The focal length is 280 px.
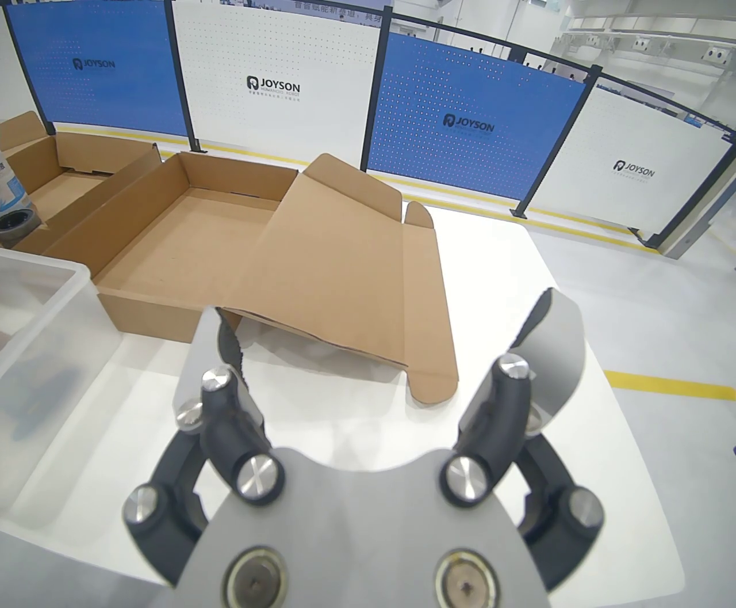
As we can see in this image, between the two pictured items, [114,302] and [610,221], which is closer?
[114,302]

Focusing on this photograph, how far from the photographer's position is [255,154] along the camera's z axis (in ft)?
7.847

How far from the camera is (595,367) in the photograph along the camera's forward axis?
36.0 cm

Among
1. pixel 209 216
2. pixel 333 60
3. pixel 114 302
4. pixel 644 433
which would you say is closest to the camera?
pixel 114 302

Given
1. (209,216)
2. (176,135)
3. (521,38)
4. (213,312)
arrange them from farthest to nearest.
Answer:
1. (176,135)
2. (521,38)
3. (209,216)
4. (213,312)

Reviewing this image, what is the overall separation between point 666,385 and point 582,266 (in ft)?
3.097

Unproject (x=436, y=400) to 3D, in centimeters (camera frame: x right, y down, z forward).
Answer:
(7.2, 11.1, 28.4)

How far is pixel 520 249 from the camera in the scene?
52.8cm

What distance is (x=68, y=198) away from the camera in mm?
427

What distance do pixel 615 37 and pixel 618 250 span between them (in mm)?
1800

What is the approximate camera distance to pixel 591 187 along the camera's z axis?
2.235 m

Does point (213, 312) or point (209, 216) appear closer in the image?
point (213, 312)

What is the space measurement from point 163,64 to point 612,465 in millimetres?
3106

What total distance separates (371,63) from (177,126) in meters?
1.709

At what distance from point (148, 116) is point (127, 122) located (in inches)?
9.55

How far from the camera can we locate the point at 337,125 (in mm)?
2163

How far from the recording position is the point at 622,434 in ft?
0.982

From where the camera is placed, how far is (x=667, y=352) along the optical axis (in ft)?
4.989

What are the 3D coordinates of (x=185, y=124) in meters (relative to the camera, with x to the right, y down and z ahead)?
(-1.541, -1.433, 2.234)

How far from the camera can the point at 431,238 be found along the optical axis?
500 mm

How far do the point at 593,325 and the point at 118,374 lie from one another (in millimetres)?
2068

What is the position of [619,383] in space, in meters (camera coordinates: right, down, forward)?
(1.275, 0.451, 1.320)

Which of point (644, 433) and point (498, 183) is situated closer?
point (644, 433)
